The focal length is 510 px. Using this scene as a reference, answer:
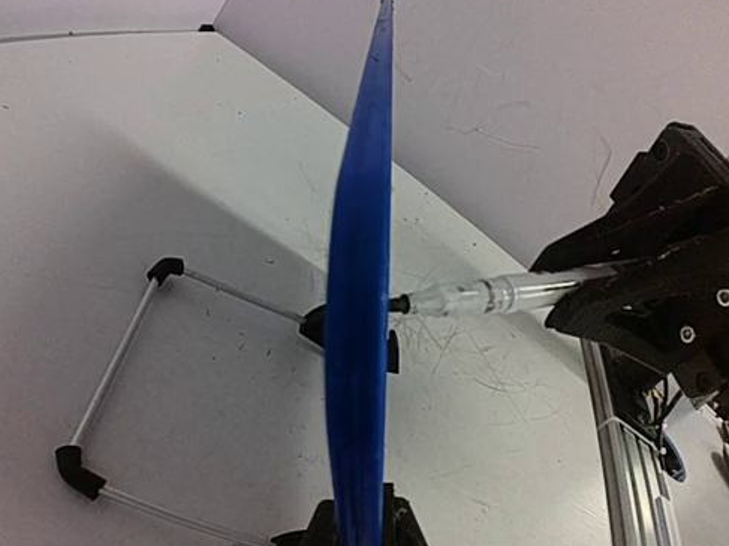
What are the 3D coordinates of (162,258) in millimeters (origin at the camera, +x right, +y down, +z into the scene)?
(-130, -9, 311)

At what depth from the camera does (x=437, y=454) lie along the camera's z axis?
1.081ft

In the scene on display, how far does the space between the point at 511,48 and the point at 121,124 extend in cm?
53.5

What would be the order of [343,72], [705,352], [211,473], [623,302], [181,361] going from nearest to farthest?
[623,302], [705,352], [211,473], [181,361], [343,72]

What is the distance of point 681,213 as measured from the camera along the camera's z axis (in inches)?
5.88

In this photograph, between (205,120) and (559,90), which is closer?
(205,120)

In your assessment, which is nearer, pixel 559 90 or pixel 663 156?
pixel 663 156

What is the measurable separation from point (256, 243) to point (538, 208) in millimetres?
497

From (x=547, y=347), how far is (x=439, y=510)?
1.083 ft

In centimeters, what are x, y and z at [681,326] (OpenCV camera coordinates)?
(11.3, 2.0, 15.8)

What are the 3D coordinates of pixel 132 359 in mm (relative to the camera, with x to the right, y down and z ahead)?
(-120, 45, 243)

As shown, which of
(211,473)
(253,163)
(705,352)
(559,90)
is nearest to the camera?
(705,352)

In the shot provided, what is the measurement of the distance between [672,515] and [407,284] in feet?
1.21

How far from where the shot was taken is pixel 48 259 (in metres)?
0.25

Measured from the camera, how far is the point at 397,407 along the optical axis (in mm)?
343

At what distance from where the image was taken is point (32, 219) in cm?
26.1

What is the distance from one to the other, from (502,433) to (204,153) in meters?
0.35

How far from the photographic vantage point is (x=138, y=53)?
1.655 feet

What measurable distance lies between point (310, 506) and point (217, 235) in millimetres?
207

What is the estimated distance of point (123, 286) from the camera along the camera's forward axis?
27.4 centimetres

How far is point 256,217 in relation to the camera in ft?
1.35

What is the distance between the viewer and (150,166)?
1.218 ft

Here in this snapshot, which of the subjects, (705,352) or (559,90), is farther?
(559,90)
